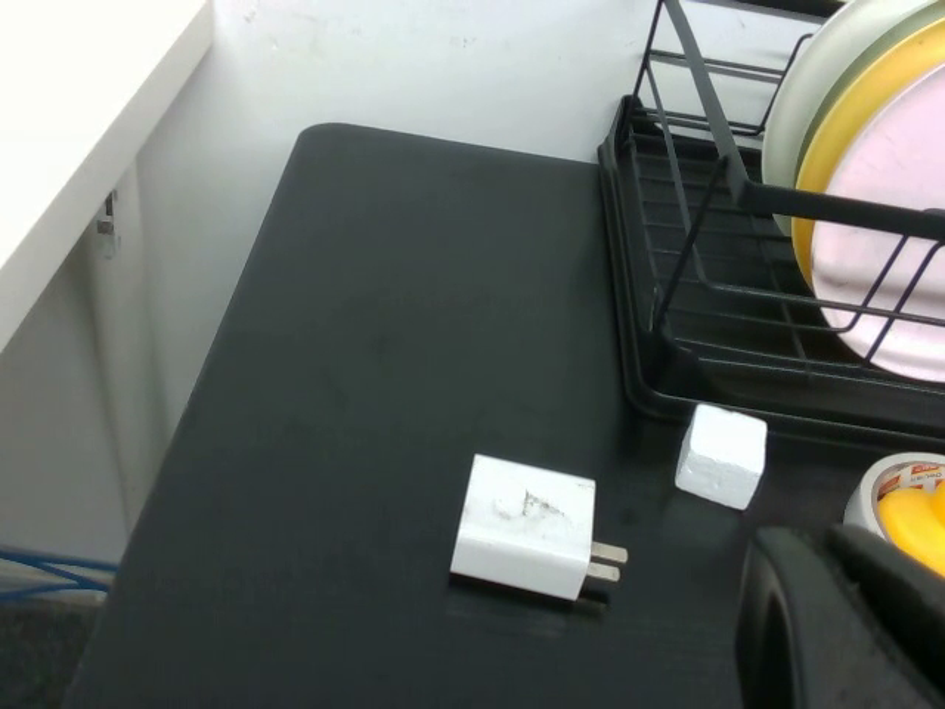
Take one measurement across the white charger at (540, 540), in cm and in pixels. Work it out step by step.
Real size ≈ 5.0 cm
Edges: (529, 590), (556, 472)
Size in pixels = √((556 − 529)² + (590 − 472)²) = 121 px
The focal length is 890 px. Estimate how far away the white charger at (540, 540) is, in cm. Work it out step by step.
Distance = focal length × real size / size in pixels = 890 × 5.0 / 121 = 36.8 cm
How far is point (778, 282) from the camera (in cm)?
56.6
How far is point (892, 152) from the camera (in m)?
0.455
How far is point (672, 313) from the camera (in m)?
0.516
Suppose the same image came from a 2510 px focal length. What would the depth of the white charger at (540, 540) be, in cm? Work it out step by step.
Distance = focal length × real size / size in pixels = 2510 × 5.0 / 121 = 103.7 cm
